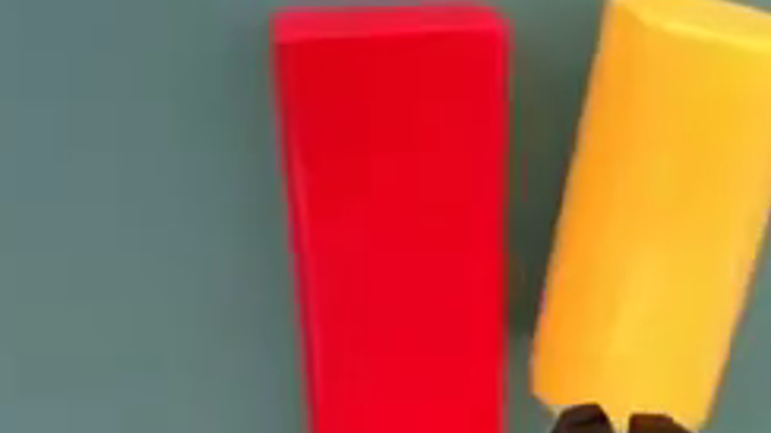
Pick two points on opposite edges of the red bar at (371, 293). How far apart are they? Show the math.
Physical span ≈ 2.8 cm
Edge pixels: (298, 293), (500, 293)
Apparent span = 500 - 298 = 202 px
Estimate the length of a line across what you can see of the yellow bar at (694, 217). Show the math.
Physical span ≈ 2.9 cm
Edge pixels: (567, 186), (763, 235)
Apparent span = √((763 - 567)² + (235 - 186)²) = 202 px
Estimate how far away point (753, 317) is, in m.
0.18
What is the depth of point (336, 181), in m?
0.13
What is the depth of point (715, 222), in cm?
14.0
